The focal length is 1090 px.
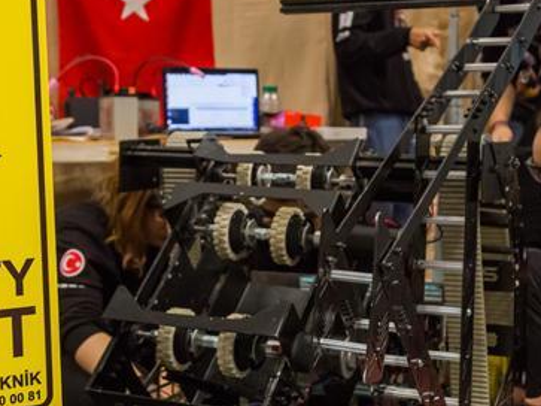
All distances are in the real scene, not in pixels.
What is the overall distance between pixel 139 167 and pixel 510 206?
800 mm

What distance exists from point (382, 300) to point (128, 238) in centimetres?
108

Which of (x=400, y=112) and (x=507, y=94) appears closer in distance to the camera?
(x=507, y=94)

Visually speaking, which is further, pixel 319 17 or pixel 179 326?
pixel 319 17

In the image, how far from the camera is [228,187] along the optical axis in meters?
1.96

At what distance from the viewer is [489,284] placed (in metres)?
2.23

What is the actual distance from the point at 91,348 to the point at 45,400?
111 centimetres

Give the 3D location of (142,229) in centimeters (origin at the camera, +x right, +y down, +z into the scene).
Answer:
(-32, 6, 271)

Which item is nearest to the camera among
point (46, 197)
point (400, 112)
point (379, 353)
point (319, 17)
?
point (46, 197)

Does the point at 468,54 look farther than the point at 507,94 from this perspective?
No

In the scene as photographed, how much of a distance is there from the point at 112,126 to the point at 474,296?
3221mm

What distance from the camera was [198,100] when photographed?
18.1ft

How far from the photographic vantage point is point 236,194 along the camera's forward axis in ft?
6.39

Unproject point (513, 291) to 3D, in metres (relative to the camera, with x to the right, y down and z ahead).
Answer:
(0.51, 0.18, 2.24)

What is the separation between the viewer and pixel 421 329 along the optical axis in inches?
74.5

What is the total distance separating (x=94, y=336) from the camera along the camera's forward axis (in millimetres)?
2553

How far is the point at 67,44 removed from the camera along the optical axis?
5603 millimetres

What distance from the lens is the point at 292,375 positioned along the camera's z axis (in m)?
1.79

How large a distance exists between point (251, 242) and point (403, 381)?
387 mm

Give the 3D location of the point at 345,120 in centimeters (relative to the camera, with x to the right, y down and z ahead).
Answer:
(43, -48, 628)

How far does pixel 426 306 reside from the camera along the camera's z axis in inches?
78.7

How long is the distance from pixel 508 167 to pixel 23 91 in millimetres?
1150

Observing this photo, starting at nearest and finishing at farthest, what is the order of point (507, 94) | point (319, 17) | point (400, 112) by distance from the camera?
point (507, 94) < point (400, 112) < point (319, 17)
